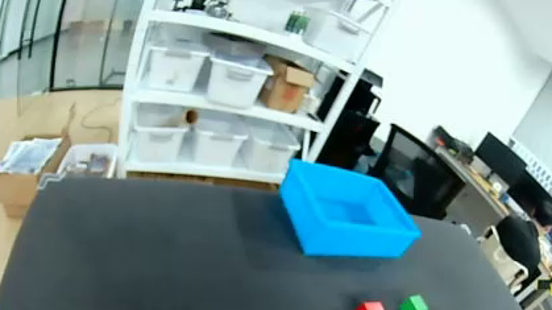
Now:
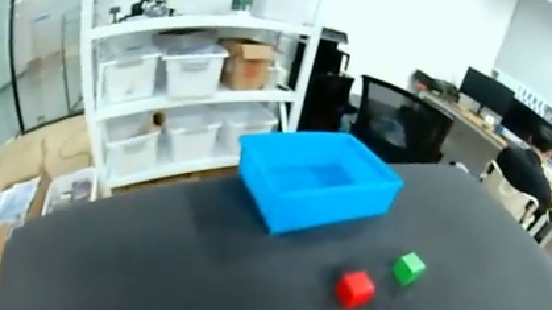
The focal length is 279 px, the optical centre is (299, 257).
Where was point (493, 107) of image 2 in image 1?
[502, 175]
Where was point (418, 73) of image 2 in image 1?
[439, 129]
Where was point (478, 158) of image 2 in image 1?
[478, 222]
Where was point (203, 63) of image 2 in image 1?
[247, 75]
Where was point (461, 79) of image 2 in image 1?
[478, 143]
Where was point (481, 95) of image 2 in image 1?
[494, 162]
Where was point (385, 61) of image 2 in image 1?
[411, 111]
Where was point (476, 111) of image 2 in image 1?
[485, 176]
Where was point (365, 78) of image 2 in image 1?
[393, 126]
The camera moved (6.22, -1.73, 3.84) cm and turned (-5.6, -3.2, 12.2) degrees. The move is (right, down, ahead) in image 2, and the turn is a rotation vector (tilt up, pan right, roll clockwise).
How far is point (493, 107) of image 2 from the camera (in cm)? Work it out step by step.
Match in image 1: (502, 175)
Lens distortion: too large to triangulate
Depth ≈ 210.3 cm
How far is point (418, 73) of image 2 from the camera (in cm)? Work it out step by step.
Match in image 1: (439, 129)
Lens distortion: too large to triangulate
Depth ≈ 201.1 cm
